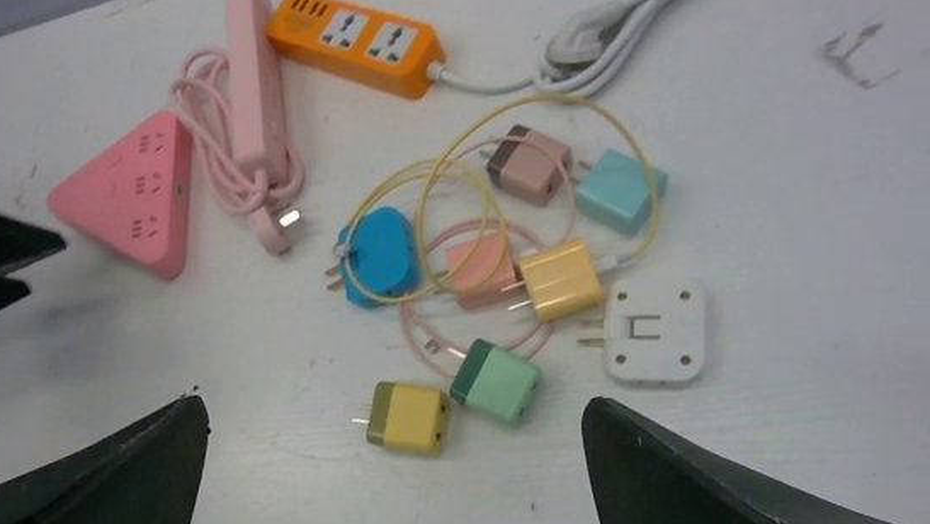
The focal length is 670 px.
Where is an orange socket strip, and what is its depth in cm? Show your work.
Pixel: (379, 50)
Edges: (345, 77), (366, 8)
Size in the image = sqrt((366 - 345)^2 + (77 - 8)^2) = 72 px
Real size ≈ 5.6 cm
Distance from the camera = focal length * real size / size in the image = 670 * 5.6 / 72 = 52.1 cm
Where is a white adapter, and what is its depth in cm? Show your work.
Pixel: (655, 332)
Edges: (643, 279), (643, 383)
Size in the image = 383 - 279 = 104 px
Real size ≈ 6.4 cm
Distance from the camera = focal length * real size / size in the image = 670 * 6.4 / 104 = 41.2 cm
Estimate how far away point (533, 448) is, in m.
0.413
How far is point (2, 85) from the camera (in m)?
0.730
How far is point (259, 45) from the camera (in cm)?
54.5
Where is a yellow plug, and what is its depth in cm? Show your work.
Pixel: (407, 421)
Edges: (371, 413), (446, 423)
Size in the image = sqrt((446 - 371)^2 + (423 - 413)^2) = 76 px
Real size ≈ 4.8 cm
Distance from the camera = focal length * real size / size in the image = 670 * 4.8 / 76 = 42.3 cm
